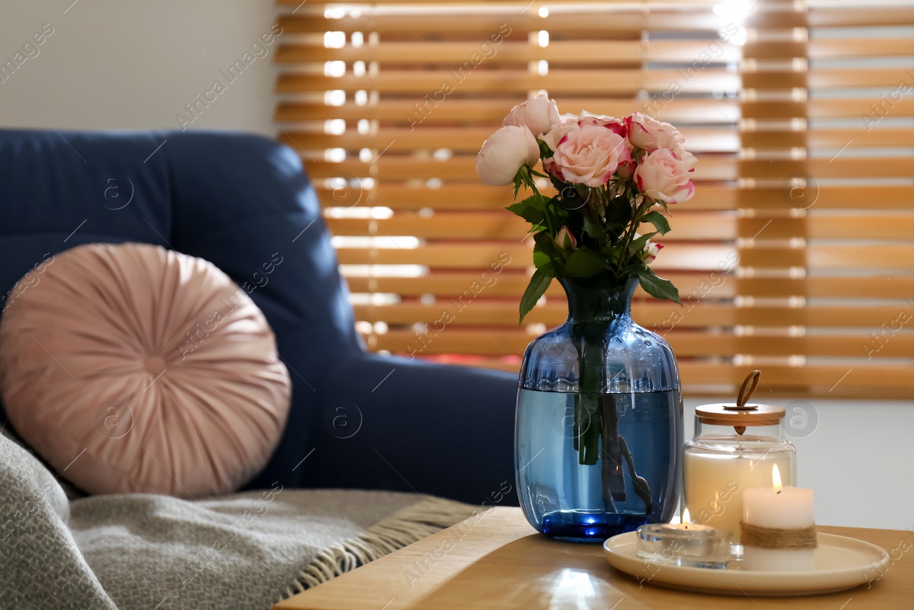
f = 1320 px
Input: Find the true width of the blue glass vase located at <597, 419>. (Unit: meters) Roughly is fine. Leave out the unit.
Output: 0.13
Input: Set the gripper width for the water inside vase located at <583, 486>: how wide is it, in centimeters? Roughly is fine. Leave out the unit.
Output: 12
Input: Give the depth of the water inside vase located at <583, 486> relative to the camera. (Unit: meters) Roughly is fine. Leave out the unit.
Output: 1.03
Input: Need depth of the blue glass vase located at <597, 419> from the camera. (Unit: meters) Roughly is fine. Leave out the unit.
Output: 1.03
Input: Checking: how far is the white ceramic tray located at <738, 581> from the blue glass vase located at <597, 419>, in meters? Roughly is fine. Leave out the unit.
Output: 0.18
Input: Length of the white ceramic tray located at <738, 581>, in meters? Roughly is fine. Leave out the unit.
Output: 0.19
